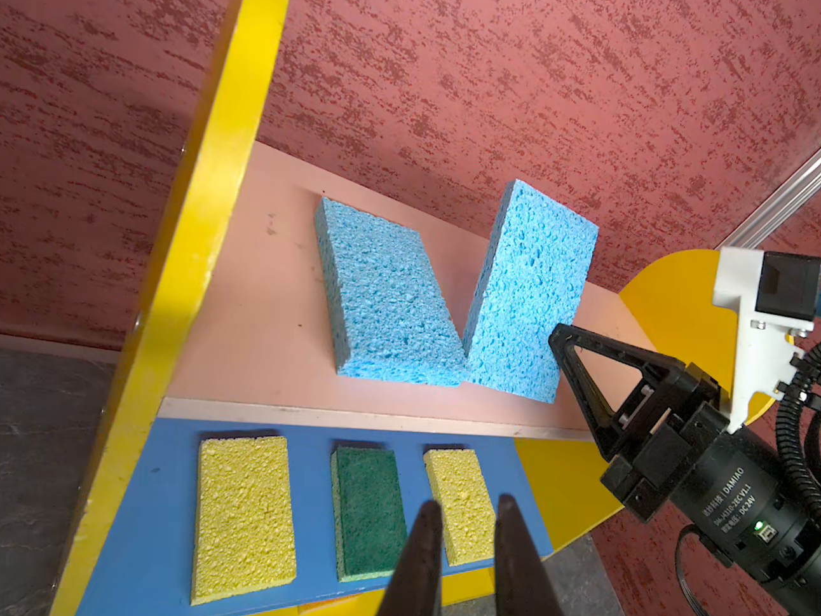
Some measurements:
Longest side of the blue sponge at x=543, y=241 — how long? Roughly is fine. 12 cm
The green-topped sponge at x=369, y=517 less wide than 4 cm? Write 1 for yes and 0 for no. 0
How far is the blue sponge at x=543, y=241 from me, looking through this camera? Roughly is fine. 28 cm
